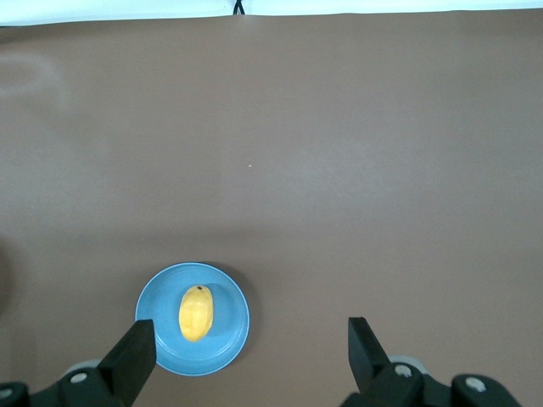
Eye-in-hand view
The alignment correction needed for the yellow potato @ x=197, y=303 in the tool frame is 4.2 in left and 5.4 in down.
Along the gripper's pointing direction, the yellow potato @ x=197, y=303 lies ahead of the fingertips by 13.7 in.
